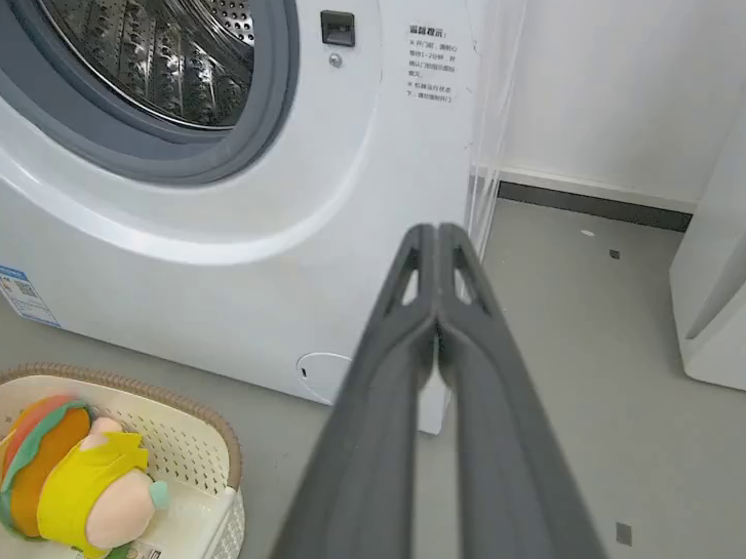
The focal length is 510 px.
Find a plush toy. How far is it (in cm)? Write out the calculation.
Pixel: (75, 497)
Endpoints: (2, 441), (145, 527)
Span in pixels = sqrt((145 - 2)**2 + (527 - 441)**2) = 167 px
Real span ~ 15.6 cm
Distance = focal length * real span / span in pixels = 510 * 15.6 / 167 = 47.6 cm
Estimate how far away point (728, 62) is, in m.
0.734
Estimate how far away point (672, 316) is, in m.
0.769
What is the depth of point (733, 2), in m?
0.690
